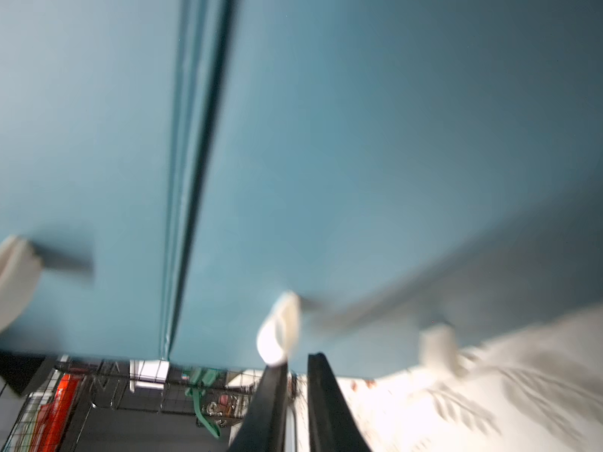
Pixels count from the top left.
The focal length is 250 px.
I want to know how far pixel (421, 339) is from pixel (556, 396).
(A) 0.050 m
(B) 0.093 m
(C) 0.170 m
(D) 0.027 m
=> A
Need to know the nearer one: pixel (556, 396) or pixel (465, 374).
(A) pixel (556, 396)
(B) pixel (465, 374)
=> A
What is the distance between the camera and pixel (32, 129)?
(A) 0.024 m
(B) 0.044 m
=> B
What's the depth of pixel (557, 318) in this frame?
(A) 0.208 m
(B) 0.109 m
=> B
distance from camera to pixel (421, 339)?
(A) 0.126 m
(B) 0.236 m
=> A
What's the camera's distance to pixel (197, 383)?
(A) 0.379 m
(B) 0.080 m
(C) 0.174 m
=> A
